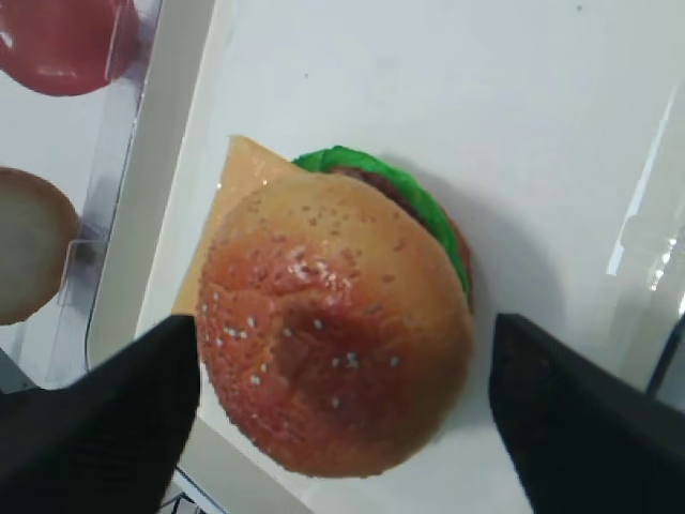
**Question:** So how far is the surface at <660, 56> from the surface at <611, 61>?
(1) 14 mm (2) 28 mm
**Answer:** (1)

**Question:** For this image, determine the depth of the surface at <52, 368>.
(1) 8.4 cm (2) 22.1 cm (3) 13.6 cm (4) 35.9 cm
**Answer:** (4)

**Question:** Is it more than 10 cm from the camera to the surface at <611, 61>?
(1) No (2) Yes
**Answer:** (2)

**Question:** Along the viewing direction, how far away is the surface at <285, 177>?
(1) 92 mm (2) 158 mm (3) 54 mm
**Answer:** (2)

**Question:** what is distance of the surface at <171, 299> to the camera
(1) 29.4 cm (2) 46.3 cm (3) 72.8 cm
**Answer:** (1)

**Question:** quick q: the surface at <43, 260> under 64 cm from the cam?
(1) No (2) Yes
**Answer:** (2)

